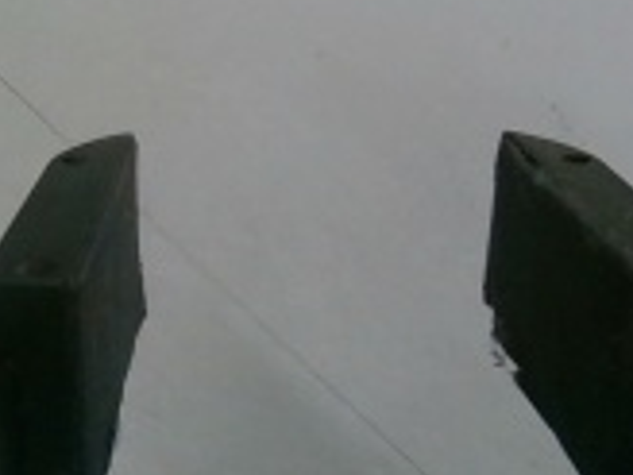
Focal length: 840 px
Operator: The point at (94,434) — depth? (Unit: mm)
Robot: 78 millimeters
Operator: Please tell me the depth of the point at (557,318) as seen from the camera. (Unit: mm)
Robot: 90 millimeters
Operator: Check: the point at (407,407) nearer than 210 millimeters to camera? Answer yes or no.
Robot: yes
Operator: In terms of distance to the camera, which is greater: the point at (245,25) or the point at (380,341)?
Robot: the point at (245,25)
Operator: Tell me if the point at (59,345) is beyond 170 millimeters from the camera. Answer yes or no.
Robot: no
